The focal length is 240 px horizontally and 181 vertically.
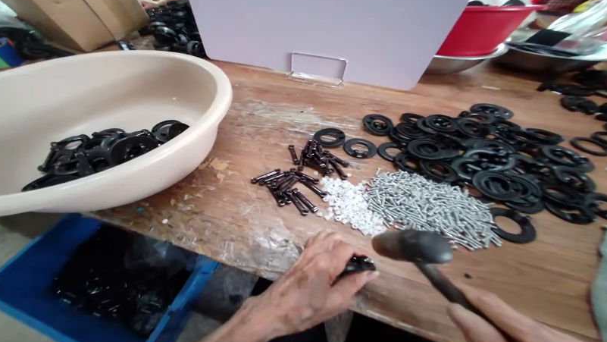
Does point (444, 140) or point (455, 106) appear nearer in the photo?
point (444, 140)

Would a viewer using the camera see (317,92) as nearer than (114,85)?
No

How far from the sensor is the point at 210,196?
0.358 metres

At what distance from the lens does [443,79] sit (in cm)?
63.4

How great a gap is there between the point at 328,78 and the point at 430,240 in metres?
0.573

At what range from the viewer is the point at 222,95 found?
29.6 cm

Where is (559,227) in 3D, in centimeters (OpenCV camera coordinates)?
(34.6, 9.4, 39.3)

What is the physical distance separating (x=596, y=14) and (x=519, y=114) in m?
0.653

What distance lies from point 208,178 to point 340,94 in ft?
1.308

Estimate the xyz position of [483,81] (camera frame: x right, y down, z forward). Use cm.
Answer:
(48.4, -32.5, 66.0)

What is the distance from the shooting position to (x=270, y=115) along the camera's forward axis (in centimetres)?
48.3

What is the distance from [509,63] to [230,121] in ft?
2.785

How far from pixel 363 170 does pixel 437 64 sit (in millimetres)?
457

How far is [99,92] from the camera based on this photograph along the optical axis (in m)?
0.373

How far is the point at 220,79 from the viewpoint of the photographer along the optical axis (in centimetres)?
31.2

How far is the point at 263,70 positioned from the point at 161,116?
13.71 inches

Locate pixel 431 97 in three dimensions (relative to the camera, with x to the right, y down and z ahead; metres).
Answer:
(0.305, -0.237, 0.581)

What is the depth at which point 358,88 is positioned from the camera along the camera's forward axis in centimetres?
57.8

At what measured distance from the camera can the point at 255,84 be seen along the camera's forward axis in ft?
1.849

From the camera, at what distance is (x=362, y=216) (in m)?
0.358
